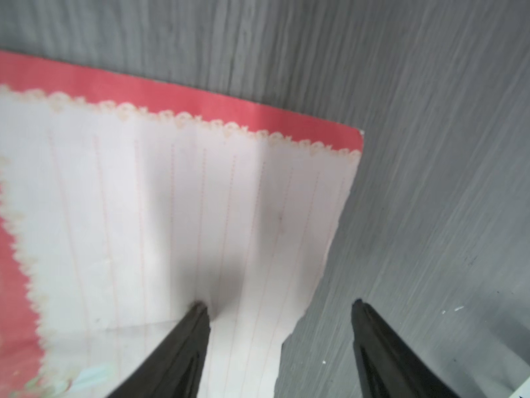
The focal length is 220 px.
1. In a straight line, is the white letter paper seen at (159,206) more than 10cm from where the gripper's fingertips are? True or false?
false
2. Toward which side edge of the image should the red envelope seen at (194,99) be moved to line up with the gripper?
right
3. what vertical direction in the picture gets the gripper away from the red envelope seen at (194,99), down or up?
down
